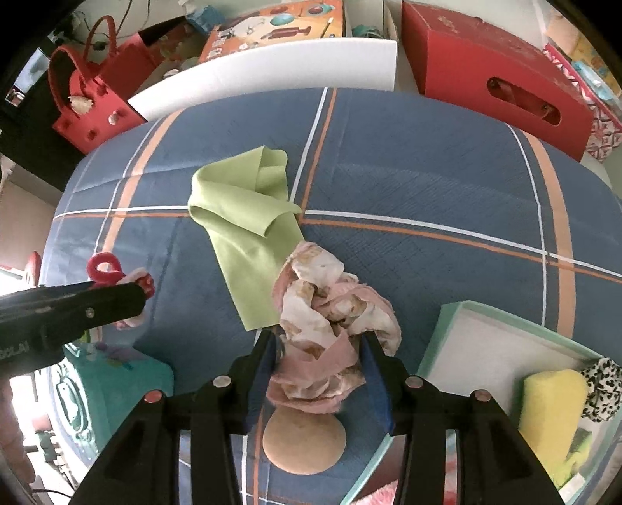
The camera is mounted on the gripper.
Depth estimate for the tan disc near (303, 439), please. Measure in inches. Answer in a sentence. -> The estimated depth of the tan disc near (303, 439) from the camera is 4 in.
Along the viewing direction, how far away is the crumpled pink fabric near (327, 323), in inches? Answer in a sentence. -> In camera coordinates, the crumpled pink fabric near (327, 323) has a depth of 4 in.
what depth is the green cloth near (249, 222) at
Measure in inches. Answer in a sentence. -> In camera coordinates, the green cloth near (249, 222) has a depth of 5 in.
What distance separates the mint tray near (443, 330) from the camera, in inches? Answer in a sentence. -> The mint tray near (443, 330) sits 4 in from the camera.
Camera-wise, the point at (260, 318) or the point at (262, 350), which is closer? Answer in a sentence. -> In the comparison between the point at (260, 318) and the point at (262, 350), the closer to the camera is the point at (262, 350).
Could you estimate how far the point at (414, 237) is from the camera, in inches? Answer in a sentence. -> The point at (414, 237) sits 6 in from the camera.
Estimate the true distance between the green cloth near (249, 222) and the mint tray near (443, 330). Measure in inches. Answer in a sentence. -> The distance of the green cloth near (249, 222) from the mint tray near (443, 330) is about 4 in.
Pick the farther one: the point at (229, 406) or the point at (328, 123). Answer in a sentence. -> Between the point at (328, 123) and the point at (229, 406), the one that lies farther from the camera is the point at (328, 123).
